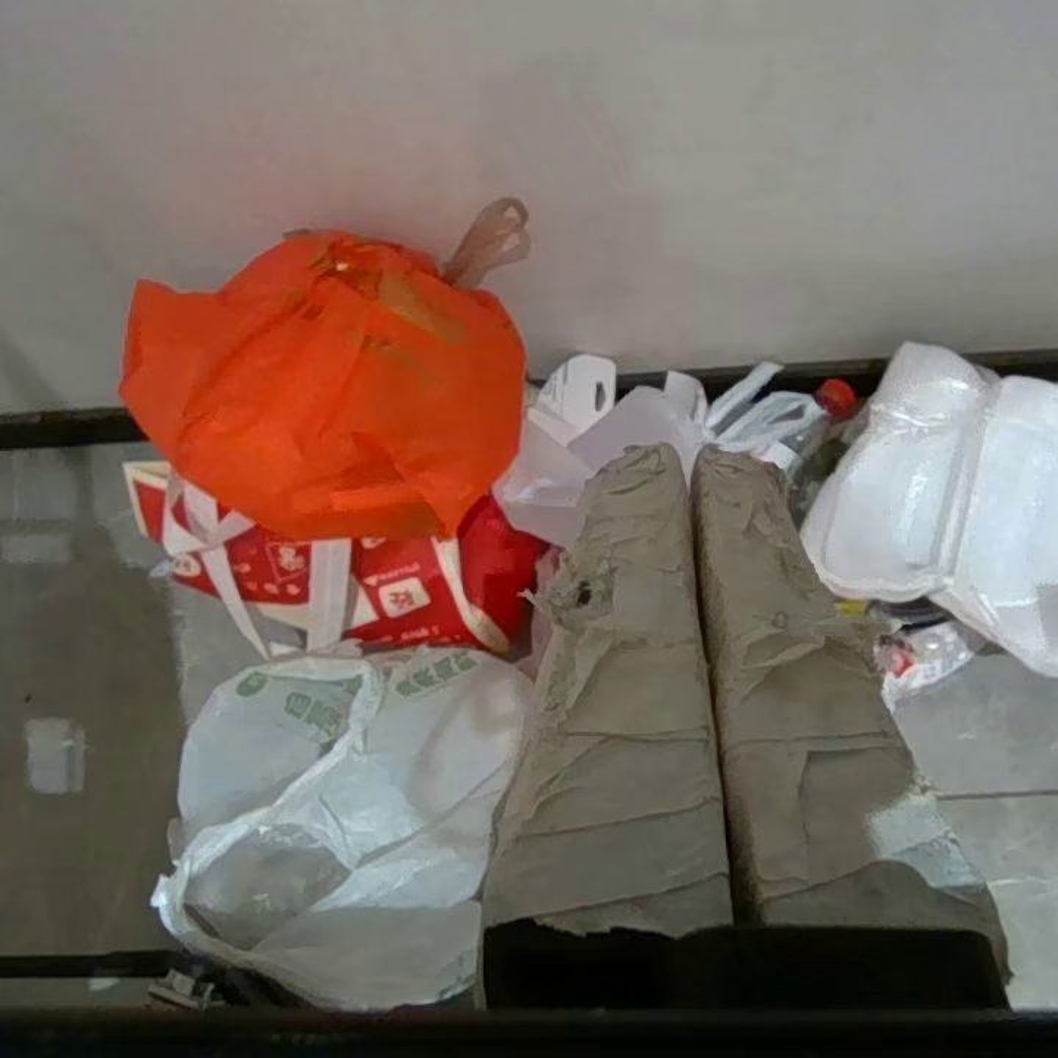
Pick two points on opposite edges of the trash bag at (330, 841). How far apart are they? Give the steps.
Real span ≈ 18.4 cm
Endpoints: (301, 990), (367, 657)
Apparent span = √((367 - 301)² + (990 - 657)²) = 339 px
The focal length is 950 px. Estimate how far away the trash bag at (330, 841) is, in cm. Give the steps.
Distance from the camera = focal length · real span / apparent span = 950 · 18.4 / 339 = 51.6 cm
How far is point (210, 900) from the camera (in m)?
0.514
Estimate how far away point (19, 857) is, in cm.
73.7
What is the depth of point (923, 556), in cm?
67.8
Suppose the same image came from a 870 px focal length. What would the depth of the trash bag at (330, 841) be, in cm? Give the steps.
Distance from the camera = focal length · real span / apparent span = 870 · 18.4 / 339 = 47.2 cm
